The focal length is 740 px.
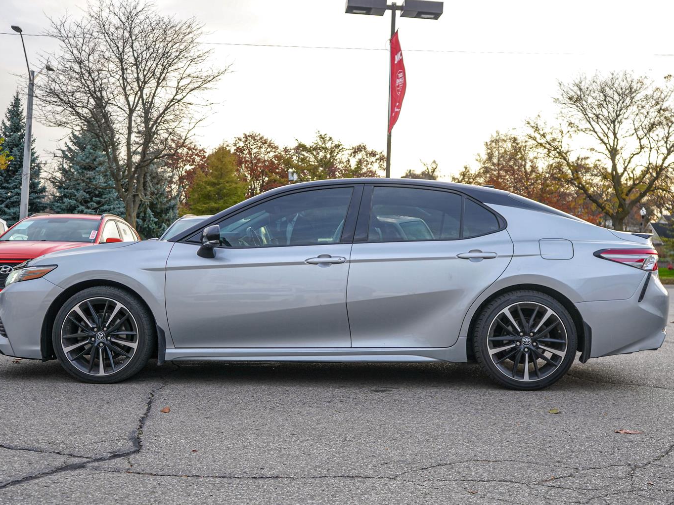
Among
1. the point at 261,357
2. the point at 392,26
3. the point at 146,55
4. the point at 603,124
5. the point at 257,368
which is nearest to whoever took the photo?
the point at 261,357

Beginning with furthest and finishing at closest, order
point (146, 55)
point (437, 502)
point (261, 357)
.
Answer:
point (146, 55)
point (261, 357)
point (437, 502)

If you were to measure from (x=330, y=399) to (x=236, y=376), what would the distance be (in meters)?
1.15

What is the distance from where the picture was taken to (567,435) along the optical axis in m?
4.35

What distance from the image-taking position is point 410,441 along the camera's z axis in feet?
13.7

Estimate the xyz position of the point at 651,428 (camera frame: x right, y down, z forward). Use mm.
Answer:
(1940, 1083, 4552)

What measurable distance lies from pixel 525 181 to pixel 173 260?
4269cm

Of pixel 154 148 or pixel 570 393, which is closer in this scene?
pixel 570 393

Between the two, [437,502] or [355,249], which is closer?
[437,502]

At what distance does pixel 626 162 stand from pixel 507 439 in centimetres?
4056

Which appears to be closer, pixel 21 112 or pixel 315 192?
pixel 315 192

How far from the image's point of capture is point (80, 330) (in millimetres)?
5706

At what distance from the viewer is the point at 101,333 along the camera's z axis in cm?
566

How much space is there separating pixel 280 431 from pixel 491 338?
1901 mm

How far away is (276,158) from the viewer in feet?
201

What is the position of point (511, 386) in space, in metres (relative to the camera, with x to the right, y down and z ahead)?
(1.31, 1.00, 5.54)

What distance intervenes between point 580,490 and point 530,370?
221cm

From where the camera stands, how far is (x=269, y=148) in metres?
62.4

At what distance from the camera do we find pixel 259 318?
5518 mm

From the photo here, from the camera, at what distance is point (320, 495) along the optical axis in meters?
3.29

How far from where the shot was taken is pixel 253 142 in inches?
2455

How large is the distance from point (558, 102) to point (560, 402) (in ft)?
126

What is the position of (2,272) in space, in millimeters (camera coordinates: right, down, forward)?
(-4542, 272, 10058)
